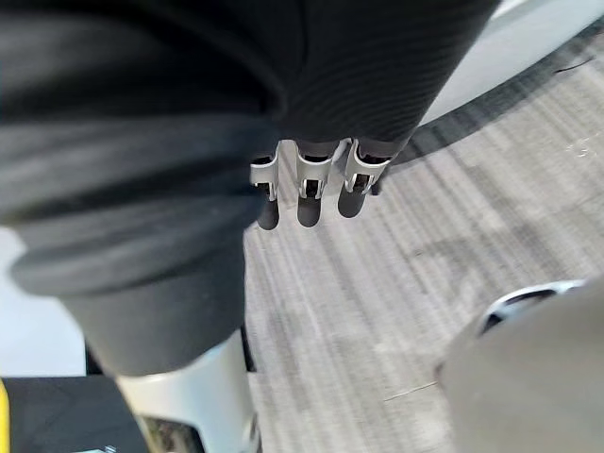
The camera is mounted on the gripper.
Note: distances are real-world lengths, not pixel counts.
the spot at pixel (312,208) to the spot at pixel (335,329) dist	18 inches
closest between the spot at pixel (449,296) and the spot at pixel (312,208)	the spot at pixel (312,208)
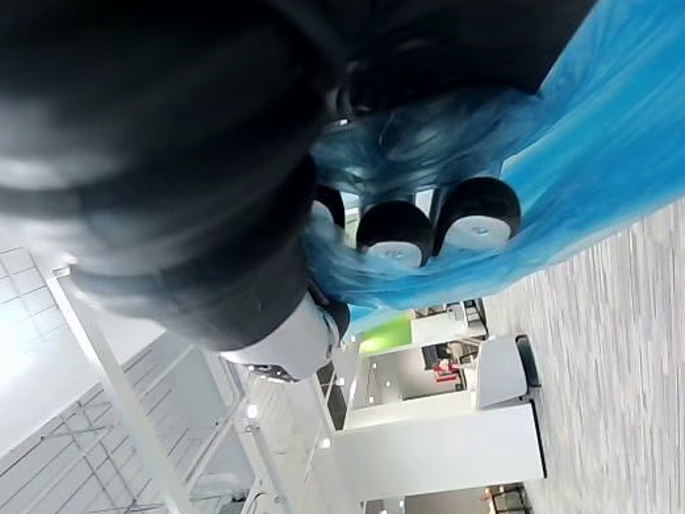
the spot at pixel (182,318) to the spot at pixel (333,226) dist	2 inches
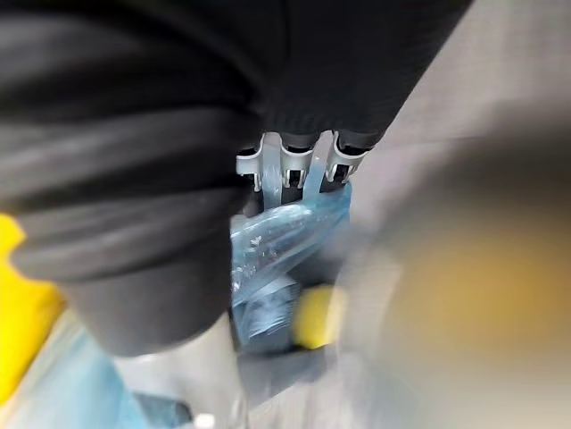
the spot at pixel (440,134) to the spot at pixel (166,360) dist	25 inches
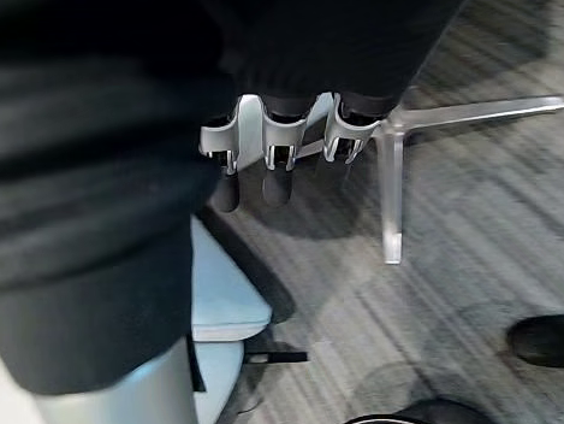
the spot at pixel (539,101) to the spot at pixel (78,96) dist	26 inches
